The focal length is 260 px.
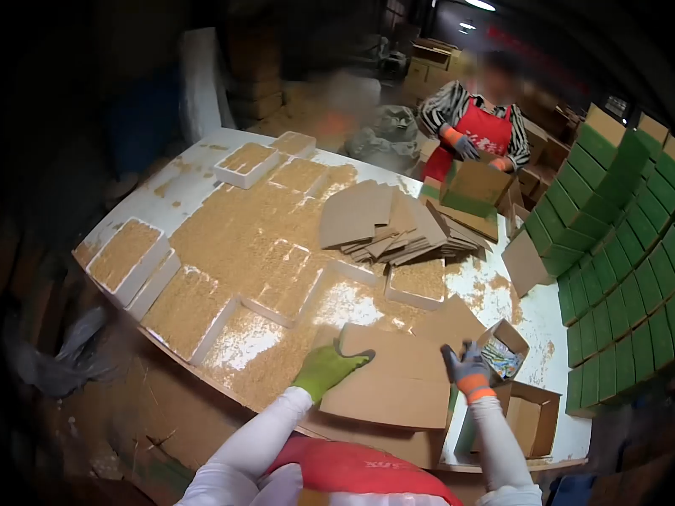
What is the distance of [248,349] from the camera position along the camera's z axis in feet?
2.185

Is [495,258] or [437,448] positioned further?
[495,258]

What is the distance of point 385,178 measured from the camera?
1243 mm

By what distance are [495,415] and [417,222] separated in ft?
1.980

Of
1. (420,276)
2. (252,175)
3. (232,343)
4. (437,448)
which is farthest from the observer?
(252,175)

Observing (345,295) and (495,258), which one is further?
(495,258)

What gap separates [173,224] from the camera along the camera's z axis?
90.3 centimetres

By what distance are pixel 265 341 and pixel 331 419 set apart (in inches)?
11.36

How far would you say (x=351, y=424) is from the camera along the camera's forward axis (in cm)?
52.7

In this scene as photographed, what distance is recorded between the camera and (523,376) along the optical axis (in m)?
0.677

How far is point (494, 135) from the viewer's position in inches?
39.93

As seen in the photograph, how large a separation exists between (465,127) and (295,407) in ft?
4.276

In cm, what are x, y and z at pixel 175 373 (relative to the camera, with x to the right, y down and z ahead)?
(-93.1, 69.7, 115.7)

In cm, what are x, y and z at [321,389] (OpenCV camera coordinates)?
(-2.8, 22.4, 38.1)

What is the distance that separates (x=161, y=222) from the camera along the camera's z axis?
2.947 feet

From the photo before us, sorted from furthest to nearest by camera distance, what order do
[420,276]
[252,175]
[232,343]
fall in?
[252,175]
[420,276]
[232,343]

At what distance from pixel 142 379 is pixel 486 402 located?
5.720 feet

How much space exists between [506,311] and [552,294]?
1.290 feet

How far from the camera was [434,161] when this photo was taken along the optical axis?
131.6 centimetres

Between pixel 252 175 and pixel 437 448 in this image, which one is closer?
pixel 437 448

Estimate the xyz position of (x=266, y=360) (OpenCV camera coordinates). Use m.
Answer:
(-0.194, 0.292, 0.645)

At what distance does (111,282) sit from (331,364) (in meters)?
0.590

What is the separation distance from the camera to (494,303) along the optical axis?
86.6 cm
